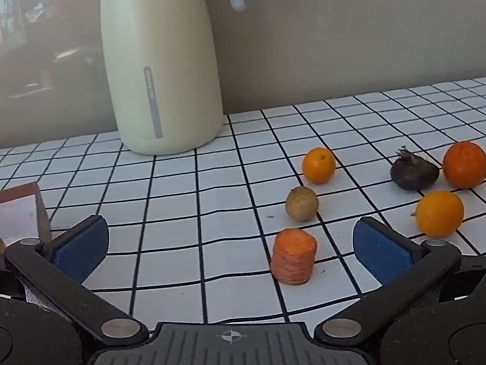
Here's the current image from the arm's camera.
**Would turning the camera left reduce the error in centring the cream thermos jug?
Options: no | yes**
yes

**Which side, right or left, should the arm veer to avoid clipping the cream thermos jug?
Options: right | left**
right

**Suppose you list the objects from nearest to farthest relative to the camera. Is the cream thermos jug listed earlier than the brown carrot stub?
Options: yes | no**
no

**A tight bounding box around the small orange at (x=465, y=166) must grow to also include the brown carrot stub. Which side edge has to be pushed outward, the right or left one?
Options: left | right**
left

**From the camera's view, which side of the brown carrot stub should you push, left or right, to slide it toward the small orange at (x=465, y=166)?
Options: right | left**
left

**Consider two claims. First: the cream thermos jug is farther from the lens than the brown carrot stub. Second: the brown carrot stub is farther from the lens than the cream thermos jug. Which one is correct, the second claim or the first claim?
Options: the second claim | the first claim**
the first claim

